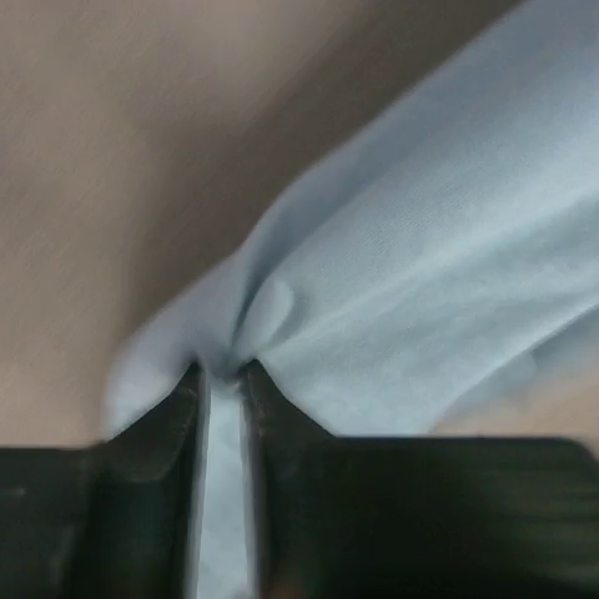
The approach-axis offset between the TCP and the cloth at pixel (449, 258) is 5.3 cm.
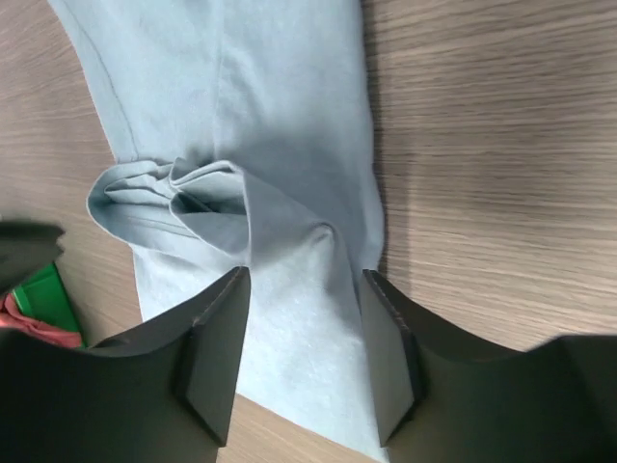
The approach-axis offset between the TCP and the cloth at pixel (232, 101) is 11.1 cm.
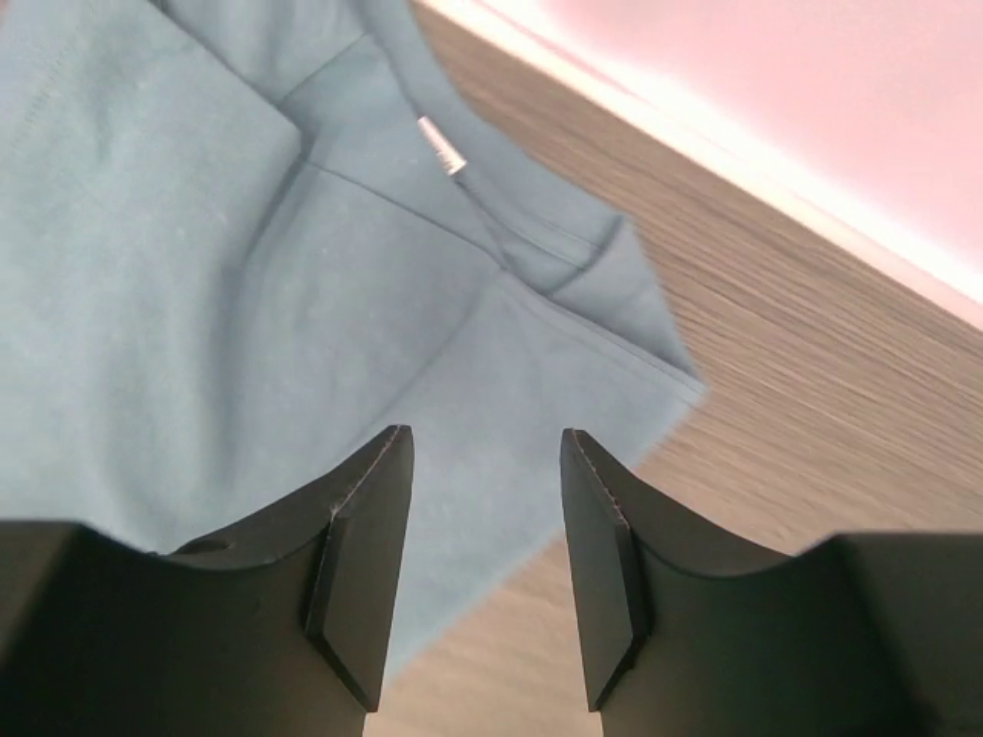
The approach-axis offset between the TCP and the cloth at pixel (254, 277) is 8.8 cm.
